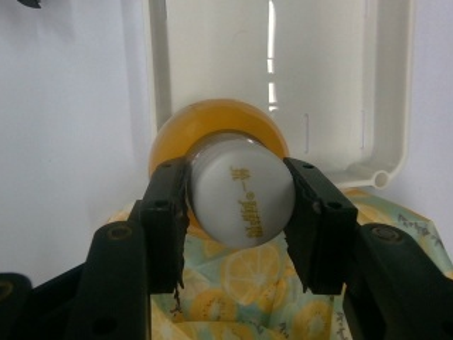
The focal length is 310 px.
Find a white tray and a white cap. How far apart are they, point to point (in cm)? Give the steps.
White tray: pixel (331, 88), depth ~ 26.9 cm
White cap: pixel (242, 191), depth ~ 8.9 cm
Difference across the image ~ 12.7 cm
Depth difference = 26.9 - 8.9 = 18.0 cm
Distance = sqrt(difference across the image**2 + depth difference**2) = sqrt(12.7**2 + 18.0**2) = 22.0 cm
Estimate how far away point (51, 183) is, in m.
0.25
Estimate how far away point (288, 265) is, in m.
0.22
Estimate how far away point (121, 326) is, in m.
0.05
